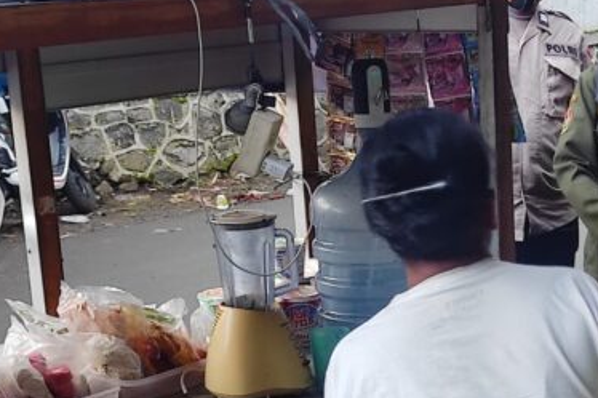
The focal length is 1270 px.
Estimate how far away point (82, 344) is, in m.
3.027
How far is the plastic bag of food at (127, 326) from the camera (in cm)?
319.7
